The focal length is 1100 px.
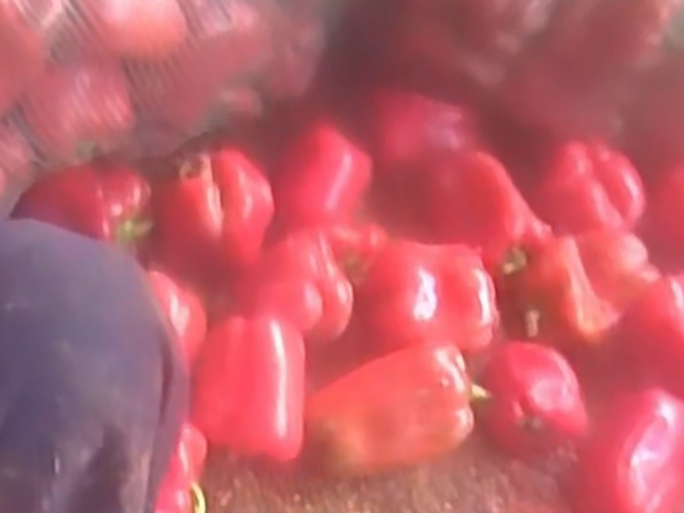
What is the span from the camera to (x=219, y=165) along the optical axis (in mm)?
939

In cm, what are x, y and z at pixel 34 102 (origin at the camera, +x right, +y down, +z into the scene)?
(-22.5, -11.4, 79.5)

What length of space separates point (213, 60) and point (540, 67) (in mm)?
285

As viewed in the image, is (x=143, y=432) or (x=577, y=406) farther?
(x=577, y=406)

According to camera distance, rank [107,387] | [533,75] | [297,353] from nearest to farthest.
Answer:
1. [107,387]
2. [297,353]
3. [533,75]

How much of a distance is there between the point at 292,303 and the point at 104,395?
47.4cm

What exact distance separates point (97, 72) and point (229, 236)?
0.20 metres

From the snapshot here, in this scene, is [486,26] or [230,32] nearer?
[230,32]

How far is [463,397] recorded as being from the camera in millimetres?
782

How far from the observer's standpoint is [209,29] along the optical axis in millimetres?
858

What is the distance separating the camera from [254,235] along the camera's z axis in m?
0.94

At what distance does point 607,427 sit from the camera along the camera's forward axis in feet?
2.63

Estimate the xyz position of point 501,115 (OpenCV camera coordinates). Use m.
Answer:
(0.142, -0.127, 1.022)

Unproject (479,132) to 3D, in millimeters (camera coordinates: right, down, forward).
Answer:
(124, -114, 1040)

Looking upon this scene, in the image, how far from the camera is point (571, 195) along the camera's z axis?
93.4 centimetres

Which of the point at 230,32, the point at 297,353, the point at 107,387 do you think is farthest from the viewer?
the point at 230,32

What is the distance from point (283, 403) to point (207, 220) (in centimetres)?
22.5

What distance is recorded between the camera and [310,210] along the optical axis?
957mm

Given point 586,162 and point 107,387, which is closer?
point 107,387

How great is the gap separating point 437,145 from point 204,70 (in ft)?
0.81

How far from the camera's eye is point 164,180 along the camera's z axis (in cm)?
95.3

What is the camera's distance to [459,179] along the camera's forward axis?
3.235ft

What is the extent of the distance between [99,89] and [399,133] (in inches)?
13.58
